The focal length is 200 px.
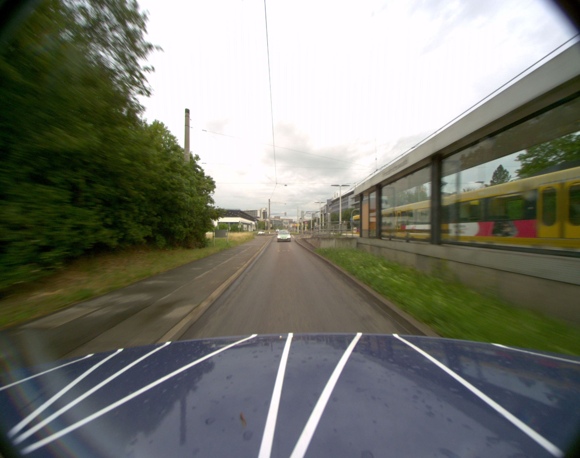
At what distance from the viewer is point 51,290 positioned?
4675 mm

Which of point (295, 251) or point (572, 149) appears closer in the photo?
point (295, 251)

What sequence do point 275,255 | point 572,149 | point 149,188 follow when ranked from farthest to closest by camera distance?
point 572,149 → point 275,255 → point 149,188

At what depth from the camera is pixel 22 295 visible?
397 centimetres

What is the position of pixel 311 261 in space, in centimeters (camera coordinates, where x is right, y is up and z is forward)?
(103, -154, 1054)

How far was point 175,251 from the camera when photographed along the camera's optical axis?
38.5 ft

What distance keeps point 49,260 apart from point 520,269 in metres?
8.79

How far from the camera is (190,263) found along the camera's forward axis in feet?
29.6

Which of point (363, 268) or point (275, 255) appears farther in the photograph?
point (275, 255)

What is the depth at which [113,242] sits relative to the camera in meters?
6.77

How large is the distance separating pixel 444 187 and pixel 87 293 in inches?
350

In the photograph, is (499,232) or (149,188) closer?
(149,188)

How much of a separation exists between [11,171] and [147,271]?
442 centimetres

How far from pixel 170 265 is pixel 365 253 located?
28.8ft

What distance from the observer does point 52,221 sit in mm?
4155

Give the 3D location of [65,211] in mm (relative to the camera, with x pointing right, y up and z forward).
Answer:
(-5385, 463, 4870)

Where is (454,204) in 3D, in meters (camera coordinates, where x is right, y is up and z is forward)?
(3.70, 0.60, 4.62)

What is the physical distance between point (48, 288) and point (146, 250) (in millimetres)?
5324

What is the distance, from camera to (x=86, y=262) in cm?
647

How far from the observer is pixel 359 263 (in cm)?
739

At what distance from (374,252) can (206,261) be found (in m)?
7.84

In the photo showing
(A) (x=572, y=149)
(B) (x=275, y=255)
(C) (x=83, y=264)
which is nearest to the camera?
(C) (x=83, y=264)

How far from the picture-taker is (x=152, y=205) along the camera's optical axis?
26.9ft
